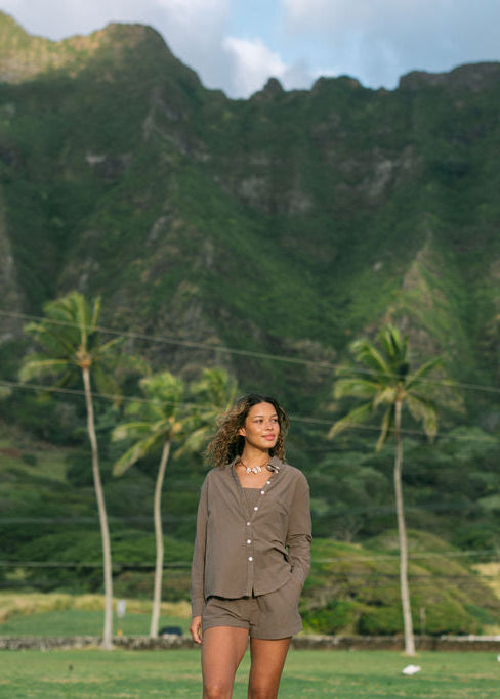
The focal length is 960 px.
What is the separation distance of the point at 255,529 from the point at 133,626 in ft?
205

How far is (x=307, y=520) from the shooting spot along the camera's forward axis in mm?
5578

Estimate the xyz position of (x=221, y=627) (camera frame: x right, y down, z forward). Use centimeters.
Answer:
(-15, 151, 519)

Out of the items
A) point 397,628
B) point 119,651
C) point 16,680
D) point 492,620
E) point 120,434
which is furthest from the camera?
point 492,620

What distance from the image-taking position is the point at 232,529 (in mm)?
5398

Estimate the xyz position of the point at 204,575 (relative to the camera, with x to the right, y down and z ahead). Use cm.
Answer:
(-26, 130, 550)

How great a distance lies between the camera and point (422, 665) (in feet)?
99.0

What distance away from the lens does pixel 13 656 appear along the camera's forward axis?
93.7 feet

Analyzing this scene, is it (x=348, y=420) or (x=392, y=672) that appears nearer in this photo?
(x=392, y=672)

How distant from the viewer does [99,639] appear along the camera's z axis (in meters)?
39.5

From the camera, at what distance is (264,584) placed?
5289 millimetres

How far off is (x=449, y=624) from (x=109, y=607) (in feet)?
92.4

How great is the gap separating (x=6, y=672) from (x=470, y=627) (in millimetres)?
47446

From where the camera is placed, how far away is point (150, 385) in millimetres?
48656

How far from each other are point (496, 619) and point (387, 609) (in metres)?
15.3

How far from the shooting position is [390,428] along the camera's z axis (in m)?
47.0

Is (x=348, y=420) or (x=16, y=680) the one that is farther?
(x=348, y=420)

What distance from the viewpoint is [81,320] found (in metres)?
42.9

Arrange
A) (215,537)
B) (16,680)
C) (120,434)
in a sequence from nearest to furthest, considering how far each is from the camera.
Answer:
1. (215,537)
2. (16,680)
3. (120,434)

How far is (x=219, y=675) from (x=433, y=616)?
59888mm

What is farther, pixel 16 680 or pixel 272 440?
pixel 16 680

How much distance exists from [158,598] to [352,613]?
1603 cm

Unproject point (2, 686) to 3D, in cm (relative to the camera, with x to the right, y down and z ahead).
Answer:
(-385, 524, 1488)
